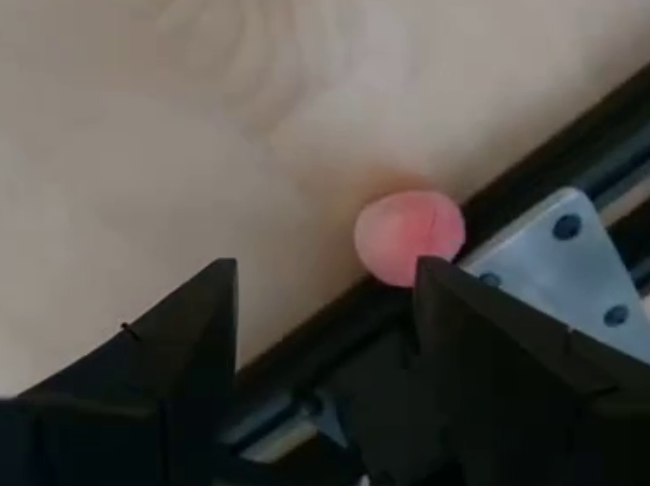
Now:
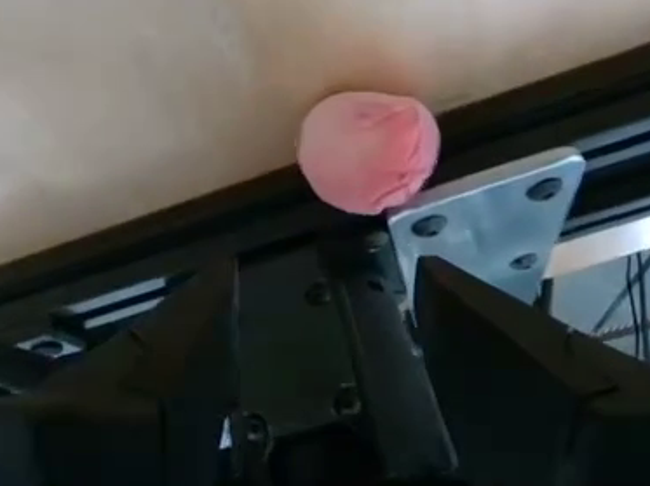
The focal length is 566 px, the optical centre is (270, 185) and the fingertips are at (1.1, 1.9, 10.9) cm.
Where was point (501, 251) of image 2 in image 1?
[583, 308]
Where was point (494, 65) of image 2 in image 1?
[481, 151]
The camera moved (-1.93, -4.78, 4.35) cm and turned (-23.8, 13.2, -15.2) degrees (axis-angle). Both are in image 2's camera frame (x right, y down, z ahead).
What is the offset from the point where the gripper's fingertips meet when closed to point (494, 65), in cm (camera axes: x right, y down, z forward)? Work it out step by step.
Match in image 1: (481, 151)
Lens distortion: small
With the camera's turn undone = (481, 151) rotated by (23.8, -13.2, 15.2) degrees = (388, -49)
Shift in y = -49 - 65 = -114 px
Pixels from centre = -49 - 185 = -234 px
Depth = (focal length * move down - pixels from centre * move ahead) / shift = (566 * (-4.78) - (-234) * 4.35) / (-114) = (-2705.48 - (-1017.9)) / (-114) = -1687.58 / (-114) = 14.8 cm
Right of the camera = (x - centre x) * depth / focal length = (494 - 270) * 14.8 / 566 = 5.9 cm
Down from the camera = (y - centre y) * depth / focal length = (65 - 185) * 14.8 / 566 = -3.1 cm
Offset = (right, down, depth) - fingertips = (5.9, -3.1, 14.8) - (1.1, 1.9, 10.9) = (4.8, -5.0, 3.9) cm
Would closing now pinch that exact spot? no
